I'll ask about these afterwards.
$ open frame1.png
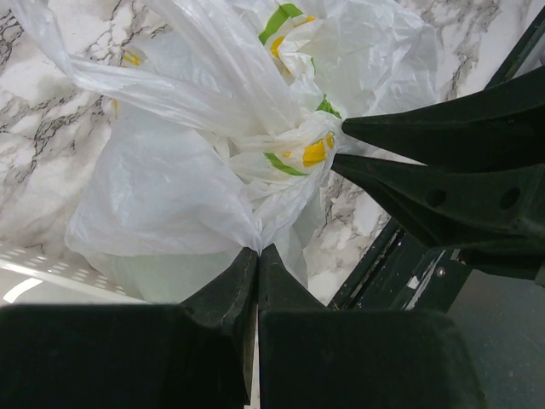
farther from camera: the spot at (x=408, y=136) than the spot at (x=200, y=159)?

yes

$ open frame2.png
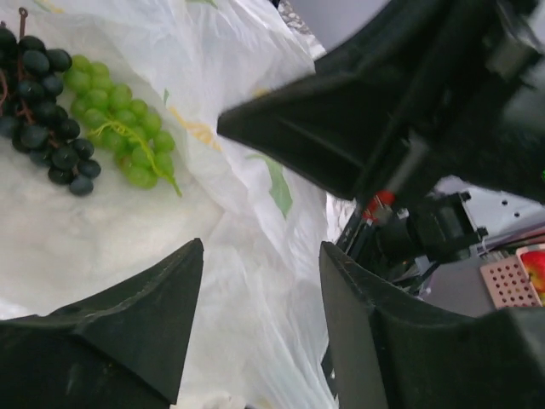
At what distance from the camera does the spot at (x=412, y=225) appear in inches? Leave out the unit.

17.9

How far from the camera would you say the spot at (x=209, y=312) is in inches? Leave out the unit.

12.5

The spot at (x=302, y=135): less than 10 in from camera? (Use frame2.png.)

yes

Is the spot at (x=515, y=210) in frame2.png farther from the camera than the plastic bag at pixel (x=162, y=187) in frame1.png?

yes

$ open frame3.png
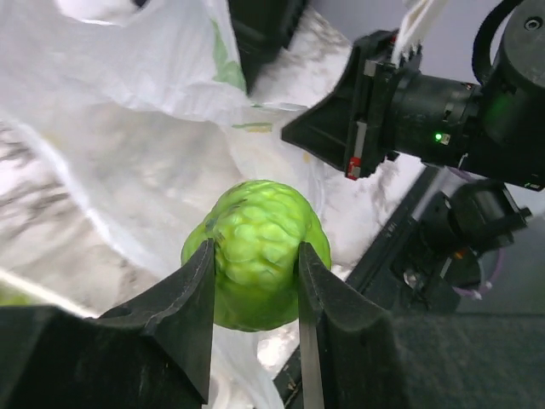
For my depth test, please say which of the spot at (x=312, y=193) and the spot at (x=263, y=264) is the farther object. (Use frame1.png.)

spot at (x=312, y=193)

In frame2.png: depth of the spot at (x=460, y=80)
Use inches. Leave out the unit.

4.4

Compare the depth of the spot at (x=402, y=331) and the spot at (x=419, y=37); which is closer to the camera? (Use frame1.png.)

spot at (x=402, y=331)

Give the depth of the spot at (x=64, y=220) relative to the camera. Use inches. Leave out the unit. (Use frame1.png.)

10.6

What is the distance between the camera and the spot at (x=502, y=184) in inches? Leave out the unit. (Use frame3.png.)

15.5

